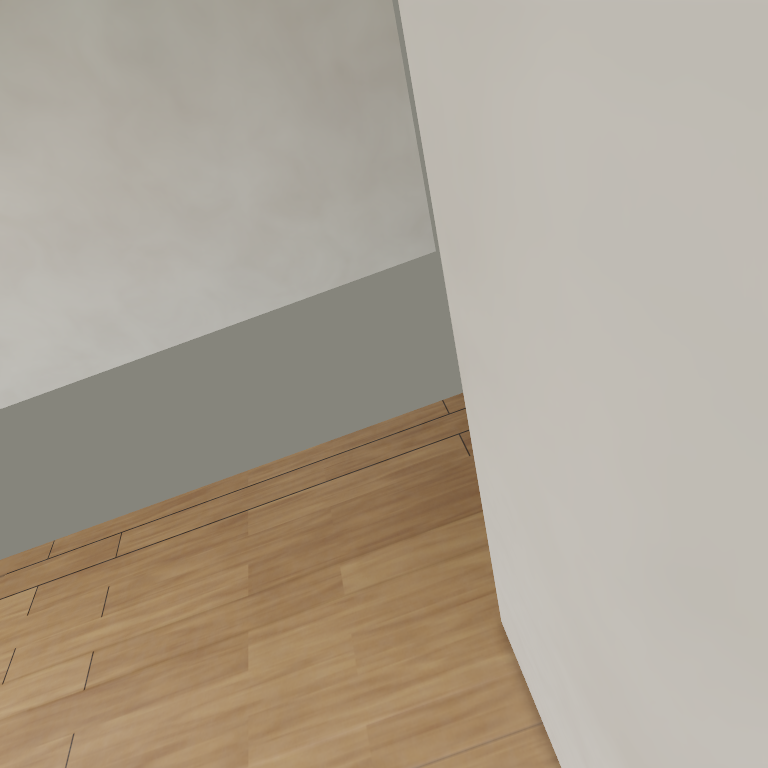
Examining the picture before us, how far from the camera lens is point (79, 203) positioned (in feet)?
7.685

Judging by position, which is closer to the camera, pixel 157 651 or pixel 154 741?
pixel 154 741

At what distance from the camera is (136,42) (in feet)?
6.448

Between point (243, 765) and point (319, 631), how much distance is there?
0.413 metres

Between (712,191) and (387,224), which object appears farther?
(387,224)

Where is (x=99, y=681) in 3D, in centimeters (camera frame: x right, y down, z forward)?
(-108.2, 113.1, 156.1)

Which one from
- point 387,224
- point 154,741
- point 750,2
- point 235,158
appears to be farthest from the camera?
point 387,224

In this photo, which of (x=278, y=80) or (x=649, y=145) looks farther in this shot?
(x=278, y=80)

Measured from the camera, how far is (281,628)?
152.8 centimetres

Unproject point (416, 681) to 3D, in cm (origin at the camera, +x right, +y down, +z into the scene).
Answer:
(10.4, 95.4, 131.7)

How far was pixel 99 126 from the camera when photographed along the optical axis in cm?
213.9

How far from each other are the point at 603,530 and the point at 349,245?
2.870 meters

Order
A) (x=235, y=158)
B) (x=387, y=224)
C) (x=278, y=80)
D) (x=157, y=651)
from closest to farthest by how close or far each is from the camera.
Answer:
(x=157, y=651) → (x=278, y=80) → (x=235, y=158) → (x=387, y=224)

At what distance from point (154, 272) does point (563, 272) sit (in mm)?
3045

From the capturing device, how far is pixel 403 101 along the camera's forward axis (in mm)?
2388

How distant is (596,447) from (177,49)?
106.42 inches

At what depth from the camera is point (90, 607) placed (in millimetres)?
1782

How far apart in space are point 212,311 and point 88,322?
31.69 inches

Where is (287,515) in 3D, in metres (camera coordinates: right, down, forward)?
(-0.435, 0.593, 1.850)

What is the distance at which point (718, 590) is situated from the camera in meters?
0.160

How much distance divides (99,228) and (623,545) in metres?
3.054

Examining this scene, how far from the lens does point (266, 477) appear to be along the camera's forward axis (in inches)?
79.75

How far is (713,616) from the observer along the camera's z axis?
0.555 ft
